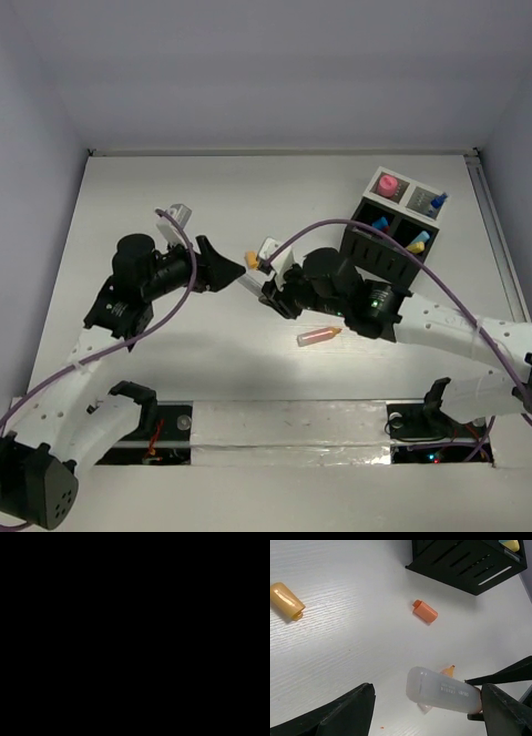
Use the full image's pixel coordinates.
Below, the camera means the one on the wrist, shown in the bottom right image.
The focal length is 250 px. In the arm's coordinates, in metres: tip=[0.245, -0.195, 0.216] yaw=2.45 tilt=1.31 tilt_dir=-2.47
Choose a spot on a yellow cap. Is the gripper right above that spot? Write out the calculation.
Yellow cap: at (284, 600)
Going straight down, the gripper lands at: (415, 691)
Gap right in the image ≈ -0.070 m
Gap up in the image ≈ 0.129 m
Image right, in the arm's axes = (cos(yaw), sin(yaw)) = (cos(2.45), sin(2.45)) = (-0.770, 0.638)
Image up, in the arm's axes = (-sin(yaw), cos(yaw)) = (-0.638, -0.770)
Move = gap right × image right + gap up × image up = -0.070 × (-0.770, 0.638) + 0.129 × (-0.638, -0.770) = (-0.028, -0.144) m
Target = tip + move = (0.245, -0.195) + (-0.028, -0.144) = (0.217, -0.339) m
Distance to move = √((-0.028)² + (-0.144)²) = 0.147 m
Lined up (within 0.02 m)? 0.147 ≥ 0.02, so no
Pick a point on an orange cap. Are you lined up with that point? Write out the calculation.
Orange cap: at (423, 610)
Going straight down, the gripper lands at: (415, 691)
Gap right in the image ≈ 0.129 m
Gap up in the image ≈ 0.190 m
Image right, in the arm's axes = (cos(yaw), sin(yaw)) = (cos(2.45), sin(2.45)) = (-0.770, 0.638)
Image up, in the arm's axes = (-sin(yaw), cos(yaw)) = (-0.638, -0.770)
Move = gap right × image right + gap up × image up = 0.129 × (-0.770, 0.638) + 0.190 × (-0.638, -0.770) = (-0.221, -0.064) m
Target = tip + move = (0.245, -0.195) + (-0.221, -0.064) = (0.024, -0.259) m
Distance to move = √((-0.221)² + (-0.064)²) = 0.230 m
Lined up (within 0.02 m)? 0.230 ≥ 0.02, so no
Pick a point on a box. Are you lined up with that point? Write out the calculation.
Box: at (464, 547)
Going straight down, the gripper lands at: (415, 691)
Gap right in the image ≈ 0.142 m
Gap up in the image ≈ 0.269 m
Image right, in the arm's axes = (cos(yaw), sin(yaw)) = (cos(2.45), sin(2.45)) = (-0.770, 0.638)
Image up, in the arm's axes = (-sin(yaw), cos(yaw)) = (-0.638, -0.770)
Move = gap right × image right + gap up × image up = 0.142 × (-0.770, 0.638) + 0.269 × (-0.638, -0.770) = (-0.281, -0.117) m
Target = tip + move = (0.245, -0.195) + (-0.281, -0.117) = (-0.036, -0.312) m
Distance to move = √((-0.281)² + (-0.117)²) = 0.304 m
Lined up (within 0.02 m)? 0.304 ≥ 0.02, so no
